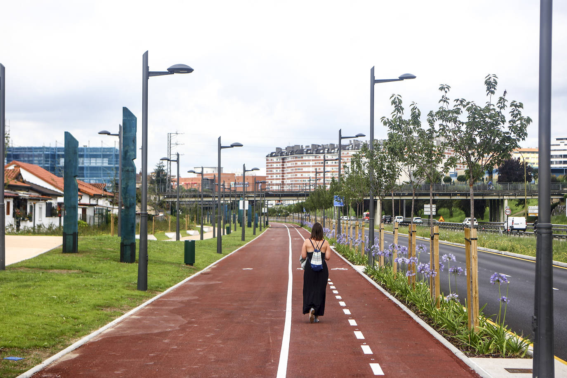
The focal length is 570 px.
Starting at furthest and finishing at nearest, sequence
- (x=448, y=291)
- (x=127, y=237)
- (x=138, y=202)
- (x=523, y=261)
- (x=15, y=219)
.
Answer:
(x=138, y=202) > (x=15, y=219) > (x=523, y=261) > (x=127, y=237) > (x=448, y=291)

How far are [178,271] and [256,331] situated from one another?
10996 millimetres

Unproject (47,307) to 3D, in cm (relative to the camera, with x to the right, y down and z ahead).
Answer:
(-477, 240, 1155)

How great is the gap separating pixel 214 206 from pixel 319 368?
133 ft

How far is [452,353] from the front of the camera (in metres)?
8.39

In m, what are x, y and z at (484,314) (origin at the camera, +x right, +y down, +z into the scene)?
(3.86, 2.41, 10.99)

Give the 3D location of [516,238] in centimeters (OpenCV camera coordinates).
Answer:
(1513, 320, 3716)

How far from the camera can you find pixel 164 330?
1019 centimetres

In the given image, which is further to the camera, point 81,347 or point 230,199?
point 230,199

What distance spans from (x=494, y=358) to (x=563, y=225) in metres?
32.9

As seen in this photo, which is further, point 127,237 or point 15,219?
point 15,219

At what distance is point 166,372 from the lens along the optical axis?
7.23m

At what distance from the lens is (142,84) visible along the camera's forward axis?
51.5 ft

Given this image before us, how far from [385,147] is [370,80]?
3688 millimetres

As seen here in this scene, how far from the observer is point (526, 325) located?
36.1 feet

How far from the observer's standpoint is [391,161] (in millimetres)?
27812

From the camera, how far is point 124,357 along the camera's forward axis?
319 inches

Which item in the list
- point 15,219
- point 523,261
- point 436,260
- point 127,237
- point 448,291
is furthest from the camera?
point 15,219

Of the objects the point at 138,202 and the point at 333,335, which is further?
the point at 138,202

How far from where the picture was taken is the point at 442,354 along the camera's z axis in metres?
8.34

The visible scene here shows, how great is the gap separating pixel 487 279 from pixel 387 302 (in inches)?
260

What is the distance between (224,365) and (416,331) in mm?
3956

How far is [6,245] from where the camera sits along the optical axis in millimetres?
25953
